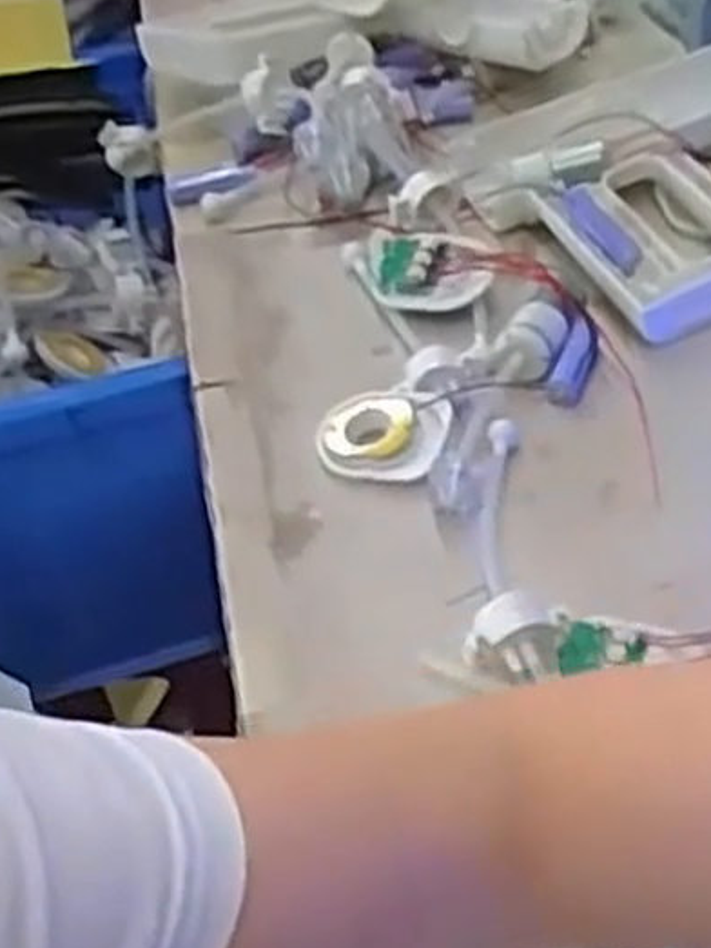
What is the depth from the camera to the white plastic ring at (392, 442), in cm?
60.1
